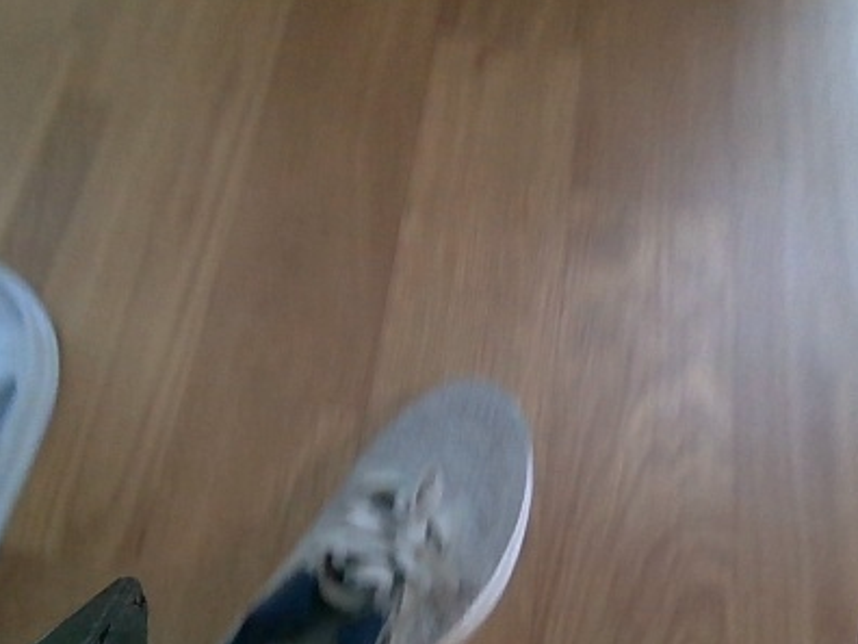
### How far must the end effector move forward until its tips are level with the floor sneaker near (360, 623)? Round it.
18 cm

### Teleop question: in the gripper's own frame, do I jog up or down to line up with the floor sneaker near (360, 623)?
down

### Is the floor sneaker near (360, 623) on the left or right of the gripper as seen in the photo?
left

